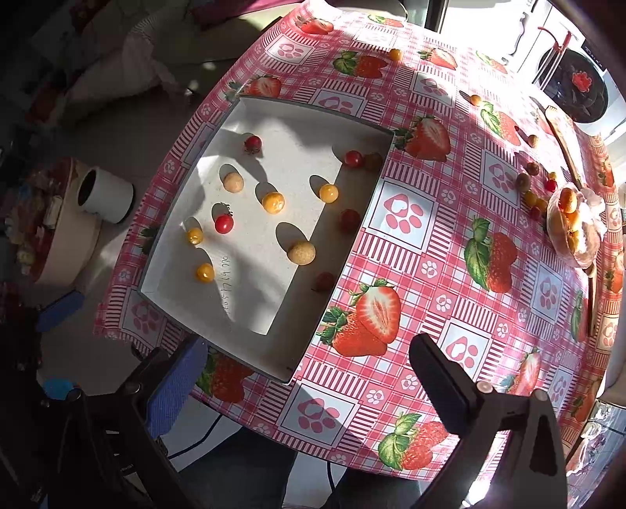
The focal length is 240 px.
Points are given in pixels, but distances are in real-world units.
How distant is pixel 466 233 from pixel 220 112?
36.7cm

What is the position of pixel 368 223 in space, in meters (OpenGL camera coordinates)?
(0.068, 0.048, -0.258)

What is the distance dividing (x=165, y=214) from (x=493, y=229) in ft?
1.39

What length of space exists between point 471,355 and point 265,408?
25.1cm

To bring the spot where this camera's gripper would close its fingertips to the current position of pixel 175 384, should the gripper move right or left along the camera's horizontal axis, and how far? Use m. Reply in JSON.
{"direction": "left", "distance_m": 0.053}

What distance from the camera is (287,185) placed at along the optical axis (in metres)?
0.27

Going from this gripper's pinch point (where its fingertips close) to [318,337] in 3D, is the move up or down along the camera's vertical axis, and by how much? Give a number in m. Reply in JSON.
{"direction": "down", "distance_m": 0.038}

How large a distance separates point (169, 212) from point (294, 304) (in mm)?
185

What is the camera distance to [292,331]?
0.822 feet

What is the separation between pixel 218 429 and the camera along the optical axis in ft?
2.65

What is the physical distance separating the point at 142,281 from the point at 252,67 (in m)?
0.36

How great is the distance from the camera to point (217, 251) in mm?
271

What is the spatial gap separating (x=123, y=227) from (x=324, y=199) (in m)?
1.24

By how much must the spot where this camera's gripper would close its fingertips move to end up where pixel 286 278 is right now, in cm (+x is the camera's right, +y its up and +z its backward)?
(-2.2, 2.4, -12.9)

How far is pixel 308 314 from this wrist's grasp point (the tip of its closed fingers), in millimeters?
122

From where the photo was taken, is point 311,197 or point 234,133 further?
point 234,133

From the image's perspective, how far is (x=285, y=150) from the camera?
277 millimetres

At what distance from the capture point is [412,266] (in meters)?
0.25

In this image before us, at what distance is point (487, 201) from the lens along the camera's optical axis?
240 millimetres

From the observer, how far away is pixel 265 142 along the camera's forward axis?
0.927 feet

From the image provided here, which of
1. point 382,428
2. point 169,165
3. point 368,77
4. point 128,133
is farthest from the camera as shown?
point 128,133

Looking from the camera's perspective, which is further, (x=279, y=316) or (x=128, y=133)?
(x=128, y=133)

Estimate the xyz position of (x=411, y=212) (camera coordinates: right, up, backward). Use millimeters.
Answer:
(119, 63, -252)

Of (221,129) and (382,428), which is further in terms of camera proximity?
(221,129)

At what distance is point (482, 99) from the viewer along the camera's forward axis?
0.838ft

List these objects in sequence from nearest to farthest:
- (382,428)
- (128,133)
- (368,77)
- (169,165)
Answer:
(382,428)
(169,165)
(368,77)
(128,133)

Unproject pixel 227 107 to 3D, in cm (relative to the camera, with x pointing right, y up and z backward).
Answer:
(-11.7, 23.5, -28.6)
